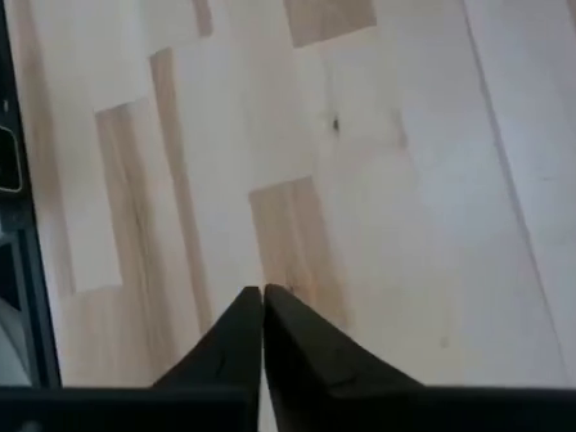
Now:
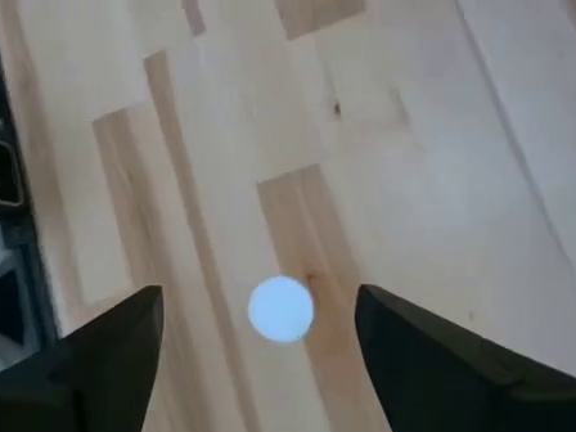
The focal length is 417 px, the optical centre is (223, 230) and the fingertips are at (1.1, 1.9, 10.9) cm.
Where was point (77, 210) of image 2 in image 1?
[74, 200]
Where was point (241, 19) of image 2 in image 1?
[249, 24]
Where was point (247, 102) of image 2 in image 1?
[247, 108]
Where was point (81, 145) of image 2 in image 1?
[82, 134]
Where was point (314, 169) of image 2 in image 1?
[306, 181]
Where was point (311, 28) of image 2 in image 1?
[319, 38]
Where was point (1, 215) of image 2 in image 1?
[1, 199]
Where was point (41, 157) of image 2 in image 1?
[43, 142]
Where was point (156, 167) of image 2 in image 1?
[153, 166]
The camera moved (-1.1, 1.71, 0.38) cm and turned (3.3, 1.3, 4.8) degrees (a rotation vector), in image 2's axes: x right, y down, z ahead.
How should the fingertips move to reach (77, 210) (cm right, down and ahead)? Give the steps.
Same point in image 1: (74, 200)
Lens distortion: small
With the camera's turn undone = (74, 200) rotated by (-3.3, -1.3, -4.8) degrees = (63, 237)
Disparity in y = 237 − 210 = 27 px
Pixels from centre = 237 − 230 = 7 px
Depth = (focal length × move down − pixels from centre × move ahead) / disparity = (417 × 1.71 − 7 × 0.38) / 27 = (713.07 − 2.66) / 27 = 710.41 / 27 = 26.3 cm
Right of the camera = (x − centre x) × depth / focal length = (77 − 223) × 26.3 / 417 = -9.2 cm
Down from the camera = (y − centre y) × depth / focal length = (210 − 230) × 26.3 / 417 = -1.3 cm
From the fingertips = (right, down, depth) − fingertips = (-9.2, -1.3, 26.3) − (1.1, 1.9, 10.9) = (-10.3, -3.2, 15.4) cm
Is that point where the fingertips would close? no
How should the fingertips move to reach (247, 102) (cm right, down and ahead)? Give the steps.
Same point in image 1: (247, 108)
Lens distortion: small
With the camera's turn undone = (247, 108) rotated by (-3.3, -1.3, -4.8) degrees = (228, 133)
Disparity in y = 133 − 102 = 31 px
Pixels from centre = 133 − 230 = -97 px
Depth = (focal length × move down − pixels from centre × move ahead) / disparity = (417 × 1.71 − (-97) × 0.38) / 31 = (713.07 − (-36.86)) / 31 = 749.93 / 31 = 24.2 cm
Right of the camera = (x − centre x) × depth / focal length = (247 − 223) × 24.2 / 417 = 1.4 cm
Down from the camera = (y − centre y) × depth / focal length = (102 − 230) × 24.2 / 417 = -7.4 cm
From the fingertips = (right, down, depth) − fingertips = (1.4, -7.4, 24.2) − (1.1, 1.9, 10.9) = (0.3, -9.3, 13.3) cm
Is that point where the fingertips would close? no
